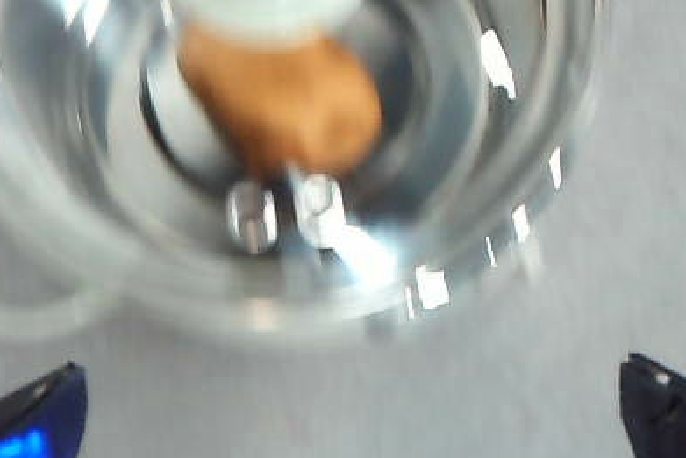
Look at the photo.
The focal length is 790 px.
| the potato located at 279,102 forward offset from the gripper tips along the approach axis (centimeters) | 19.6 |
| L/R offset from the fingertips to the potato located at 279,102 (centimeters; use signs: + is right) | -3.0 |
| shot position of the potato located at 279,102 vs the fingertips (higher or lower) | higher |
